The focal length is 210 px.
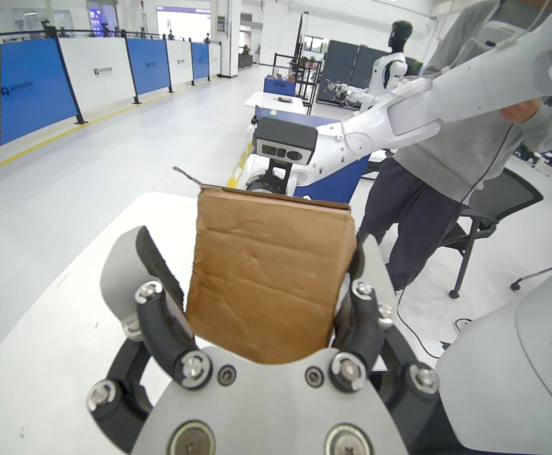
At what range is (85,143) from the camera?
7.308 feet

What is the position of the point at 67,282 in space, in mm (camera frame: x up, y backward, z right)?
(-106, -405, -419)

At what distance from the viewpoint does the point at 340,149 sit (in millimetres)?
413

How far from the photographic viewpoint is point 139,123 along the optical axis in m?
2.84

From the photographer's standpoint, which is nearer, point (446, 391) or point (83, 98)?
point (446, 391)

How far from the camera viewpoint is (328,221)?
103 mm

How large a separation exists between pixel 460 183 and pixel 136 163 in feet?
8.12

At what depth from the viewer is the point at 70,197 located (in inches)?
61.38

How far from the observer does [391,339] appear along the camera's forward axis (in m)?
0.08

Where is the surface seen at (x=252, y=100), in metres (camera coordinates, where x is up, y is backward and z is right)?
(1.280, -1.978, -0.150)

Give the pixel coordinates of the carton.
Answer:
(268, 276)

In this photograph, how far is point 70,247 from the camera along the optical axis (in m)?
1.23

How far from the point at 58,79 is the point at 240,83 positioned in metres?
4.63

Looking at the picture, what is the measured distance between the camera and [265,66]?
6144mm

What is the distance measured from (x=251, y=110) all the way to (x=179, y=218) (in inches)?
165.13

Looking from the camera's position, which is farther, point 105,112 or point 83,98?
point 105,112

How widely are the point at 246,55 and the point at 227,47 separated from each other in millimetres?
681

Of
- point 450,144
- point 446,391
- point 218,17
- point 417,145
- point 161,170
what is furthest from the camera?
point 218,17
